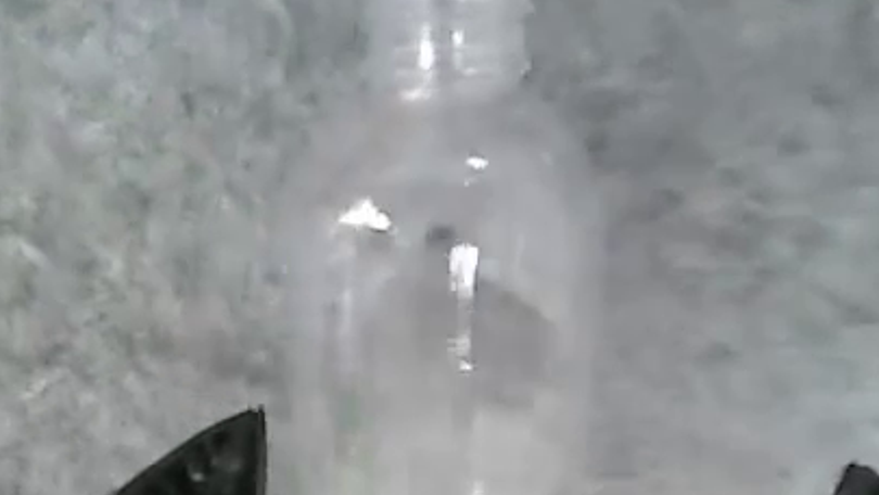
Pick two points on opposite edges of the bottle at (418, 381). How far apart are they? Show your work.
Actual span ≈ 5.0 cm
Endpoints: (289, 381), (591, 381)
Span in pixels = 591 − 289 = 302 px
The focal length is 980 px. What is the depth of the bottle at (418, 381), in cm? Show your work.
Distance from the camera = focal length × actual span / span in pixels = 980 × 5.0 / 302 = 16.2 cm
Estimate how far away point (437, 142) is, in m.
0.144
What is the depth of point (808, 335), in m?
0.158
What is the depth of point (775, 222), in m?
0.150
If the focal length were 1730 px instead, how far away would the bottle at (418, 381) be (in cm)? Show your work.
Distance from the camera = focal length × actual span / span in pixels = 1730 × 5.0 / 302 = 28.6 cm
